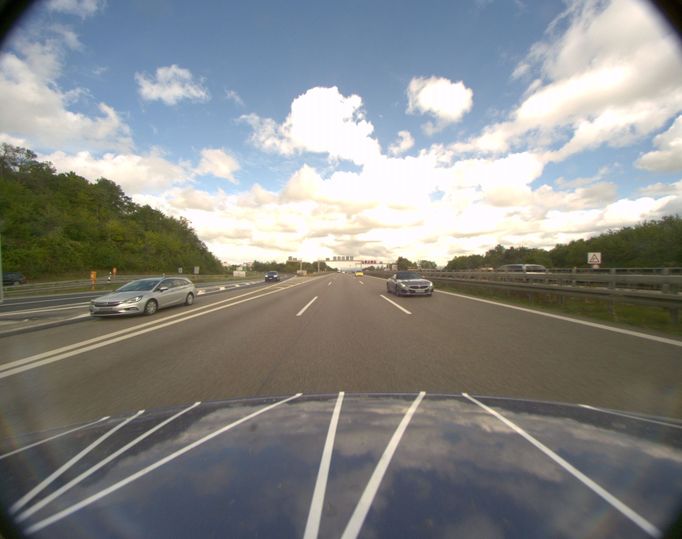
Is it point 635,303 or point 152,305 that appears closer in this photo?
point 635,303

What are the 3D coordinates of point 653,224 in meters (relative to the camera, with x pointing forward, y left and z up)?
(58.88, -76.41, 11.72)

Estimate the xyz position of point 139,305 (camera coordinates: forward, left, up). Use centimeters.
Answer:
(881, 745, -124)

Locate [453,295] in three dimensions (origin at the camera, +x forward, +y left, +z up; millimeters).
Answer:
(13643, -6341, -1328)

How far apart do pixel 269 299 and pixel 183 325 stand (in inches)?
264

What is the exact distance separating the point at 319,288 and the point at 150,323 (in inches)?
580

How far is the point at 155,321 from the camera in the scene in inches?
342

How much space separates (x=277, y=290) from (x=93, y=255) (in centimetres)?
4269

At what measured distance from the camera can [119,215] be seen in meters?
58.2

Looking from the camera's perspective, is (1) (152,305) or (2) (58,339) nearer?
(2) (58,339)

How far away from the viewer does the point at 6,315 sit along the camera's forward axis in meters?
10.9

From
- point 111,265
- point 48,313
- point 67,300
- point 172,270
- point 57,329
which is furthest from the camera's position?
point 172,270

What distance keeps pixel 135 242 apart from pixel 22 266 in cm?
2669

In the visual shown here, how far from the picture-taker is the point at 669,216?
2464 inches

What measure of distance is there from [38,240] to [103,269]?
9.87m

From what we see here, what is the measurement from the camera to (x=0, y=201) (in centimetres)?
3288

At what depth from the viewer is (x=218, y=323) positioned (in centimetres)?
798

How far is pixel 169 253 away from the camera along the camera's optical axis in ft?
204

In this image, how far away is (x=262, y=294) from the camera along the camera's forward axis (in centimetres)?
1744

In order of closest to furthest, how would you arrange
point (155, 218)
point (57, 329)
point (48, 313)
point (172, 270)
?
point (57, 329)
point (48, 313)
point (172, 270)
point (155, 218)

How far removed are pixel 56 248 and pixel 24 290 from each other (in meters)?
21.7

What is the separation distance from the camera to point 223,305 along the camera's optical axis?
40.7ft

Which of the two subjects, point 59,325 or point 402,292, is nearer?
point 59,325
